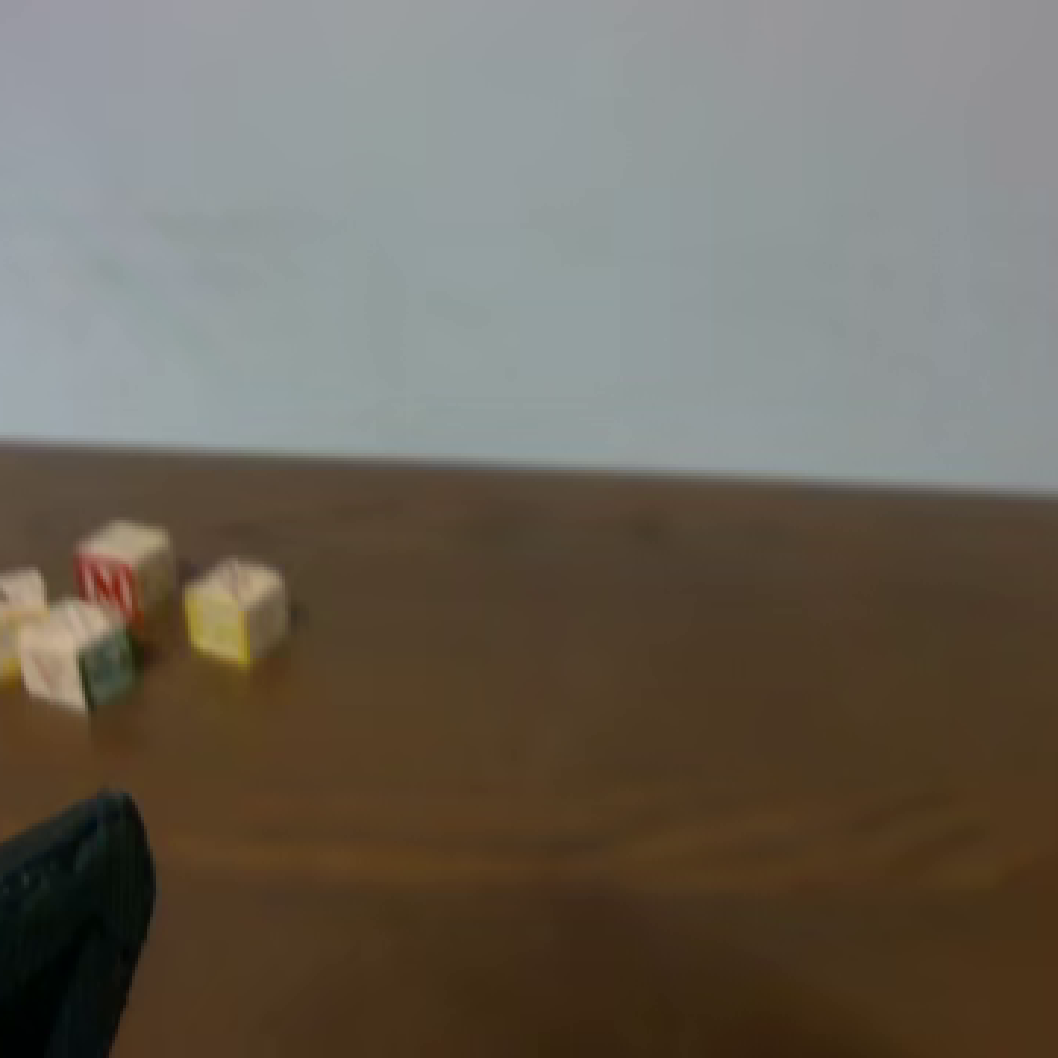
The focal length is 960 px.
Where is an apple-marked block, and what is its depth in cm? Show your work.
Pixel: (4, 598)
Edges: (4, 574), (4, 680)
Span in the image = 680 − 574 = 106 px
Real span ≈ 4.5 cm
Depth = focal length × real span ÷ span in the image = 960 × 4.5 ÷ 106 = 40.8 cm
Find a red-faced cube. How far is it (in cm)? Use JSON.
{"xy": [127, 559], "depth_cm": 42.9}
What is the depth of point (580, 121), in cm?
54.1
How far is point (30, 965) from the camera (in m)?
0.075
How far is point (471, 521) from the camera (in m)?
0.557
